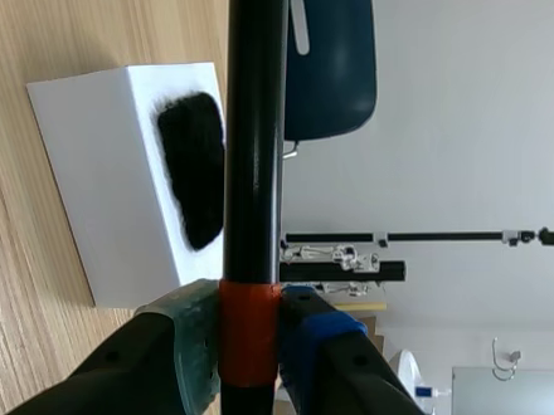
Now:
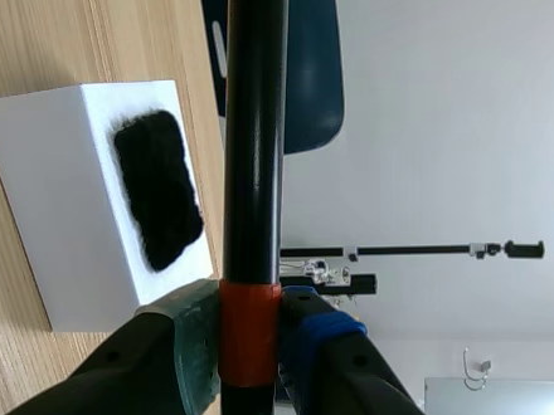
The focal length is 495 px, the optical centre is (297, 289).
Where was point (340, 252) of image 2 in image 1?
[370, 237]
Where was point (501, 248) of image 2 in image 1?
[535, 235]
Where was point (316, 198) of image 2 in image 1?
[347, 183]
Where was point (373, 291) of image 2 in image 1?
[402, 277]
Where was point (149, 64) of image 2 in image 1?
[186, 47]
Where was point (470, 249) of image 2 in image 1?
[503, 236]
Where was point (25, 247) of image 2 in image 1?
[71, 225]
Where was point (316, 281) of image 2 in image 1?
[344, 267]
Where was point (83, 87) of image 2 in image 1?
[129, 69]
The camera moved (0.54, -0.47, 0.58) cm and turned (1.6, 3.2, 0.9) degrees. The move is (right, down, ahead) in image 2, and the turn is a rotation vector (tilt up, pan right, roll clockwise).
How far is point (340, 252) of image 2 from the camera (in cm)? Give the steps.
Same point in image 1: (370, 237)
Lens distortion: small
With the camera's turn undone = (370, 237) rotated by (-1.6, -3.2, -0.9) degrees = (341, 250)
Disparity in y = 250 - 252 = -2 px, too small to triangulate
Depth ~ 119.1 cm
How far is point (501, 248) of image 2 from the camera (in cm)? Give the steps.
Same point in image 1: (535, 235)
Lens distortion: small
With the camera's turn undone = (535, 235) rotated by (-1.6, -3.2, -0.9) degrees = (500, 247)
Disparity in x = 500 - 501 = -1 px, too small to triangulate
Depth ~ 110.0 cm
